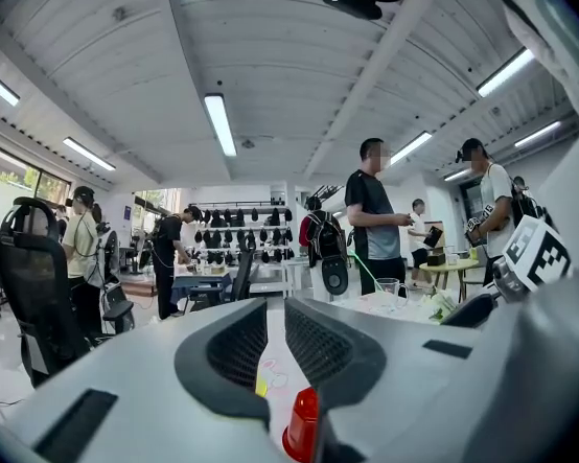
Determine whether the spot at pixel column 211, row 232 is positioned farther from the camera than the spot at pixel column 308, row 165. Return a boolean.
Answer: false
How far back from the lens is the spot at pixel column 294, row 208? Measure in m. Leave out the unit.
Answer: 3.87
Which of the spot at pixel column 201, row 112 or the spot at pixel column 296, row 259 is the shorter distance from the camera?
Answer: spot at pixel column 201, row 112
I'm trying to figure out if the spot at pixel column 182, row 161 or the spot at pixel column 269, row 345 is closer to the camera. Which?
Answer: spot at pixel column 269, row 345
